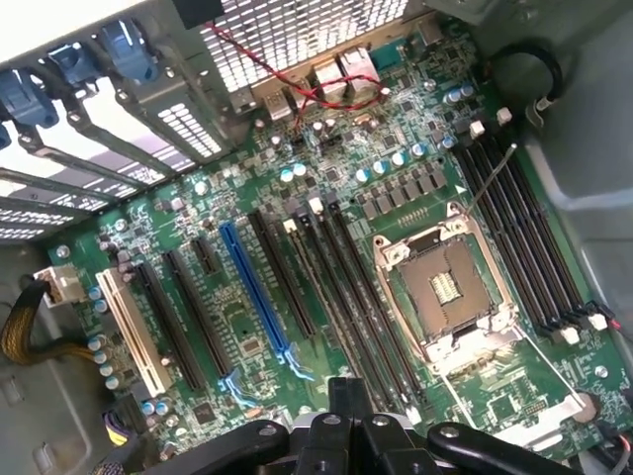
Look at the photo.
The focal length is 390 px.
Q1. Estimate how far from the lens the open socket at (x=447, y=288) is. Measure in centimeters. Leave out the unit.
A1. 26.4

Q2. Would you mind estimating how wide the open socket at (x=447, y=288) is? Measure in centimeters. Leave out the unit.
A2. 7.7

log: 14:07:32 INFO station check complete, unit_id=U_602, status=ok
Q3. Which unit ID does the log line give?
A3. U_602

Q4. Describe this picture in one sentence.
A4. A black gripper reaches over a green computer motherboard inside a metal case, with expansion slots, memory slots, an empty CPU socket and some cables in view.

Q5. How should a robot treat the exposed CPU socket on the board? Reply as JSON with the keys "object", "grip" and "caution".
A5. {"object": "CPU socket", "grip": "do not grip the socket; move only its levers or frame, gently", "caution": "keep the gripper off the contacts in the middle, as they bend easily"}

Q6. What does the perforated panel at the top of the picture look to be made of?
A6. Metal

